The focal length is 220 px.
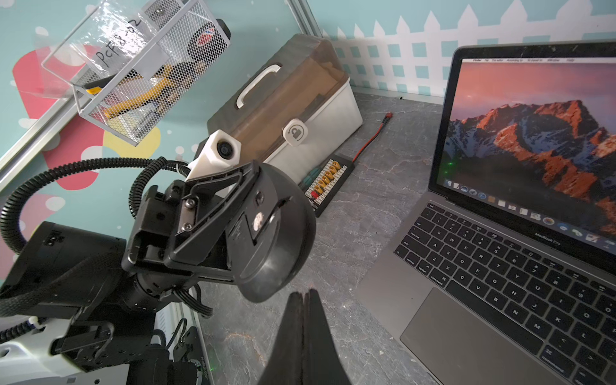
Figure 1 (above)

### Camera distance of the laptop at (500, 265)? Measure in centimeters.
28.4cm

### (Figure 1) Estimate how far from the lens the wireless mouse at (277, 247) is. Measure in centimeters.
10.3cm

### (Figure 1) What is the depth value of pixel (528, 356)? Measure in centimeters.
23.6cm

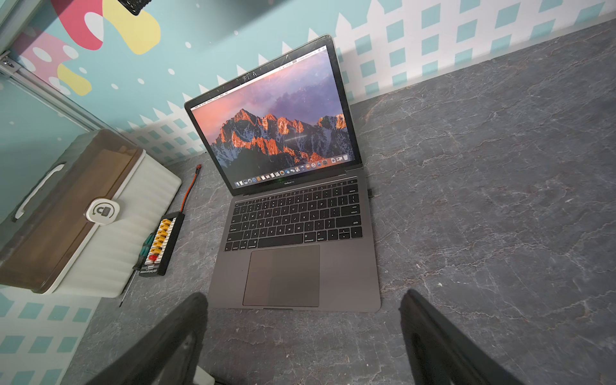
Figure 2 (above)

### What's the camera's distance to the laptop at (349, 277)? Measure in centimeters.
30.9cm

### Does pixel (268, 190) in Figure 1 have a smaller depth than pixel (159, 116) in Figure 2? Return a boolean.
true

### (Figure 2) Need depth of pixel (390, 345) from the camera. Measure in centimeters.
26.0cm

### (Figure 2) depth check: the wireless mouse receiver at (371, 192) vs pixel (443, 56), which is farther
pixel (443, 56)

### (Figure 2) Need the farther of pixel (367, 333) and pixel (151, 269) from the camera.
pixel (151, 269)

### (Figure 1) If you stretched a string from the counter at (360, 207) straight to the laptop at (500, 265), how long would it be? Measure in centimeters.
22.3cm

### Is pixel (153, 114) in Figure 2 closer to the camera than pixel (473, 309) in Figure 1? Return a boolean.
false

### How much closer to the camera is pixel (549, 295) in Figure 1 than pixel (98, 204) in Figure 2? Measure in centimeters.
21.0cm

